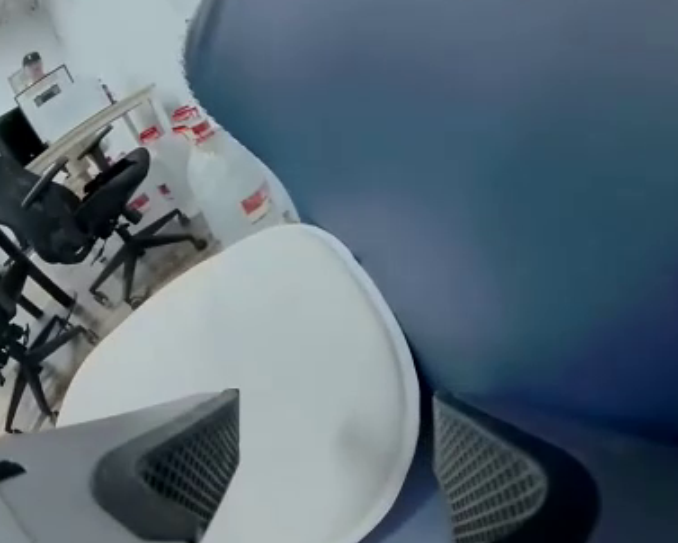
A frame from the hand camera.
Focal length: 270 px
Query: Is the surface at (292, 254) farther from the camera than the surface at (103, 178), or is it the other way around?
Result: surface at (103, 178)
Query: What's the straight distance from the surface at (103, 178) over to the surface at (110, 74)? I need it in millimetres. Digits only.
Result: 2369
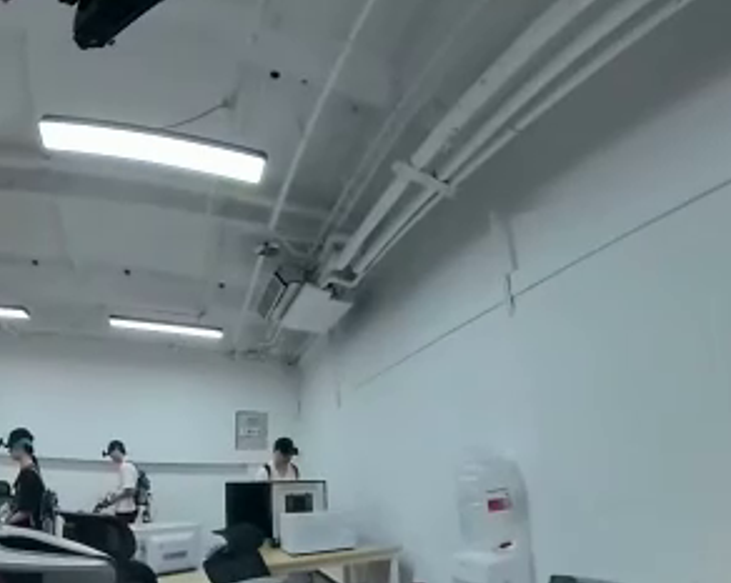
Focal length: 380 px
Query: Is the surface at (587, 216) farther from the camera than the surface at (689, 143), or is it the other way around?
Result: surface at (587, 216)
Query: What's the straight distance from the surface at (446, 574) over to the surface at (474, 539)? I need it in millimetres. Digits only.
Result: 720
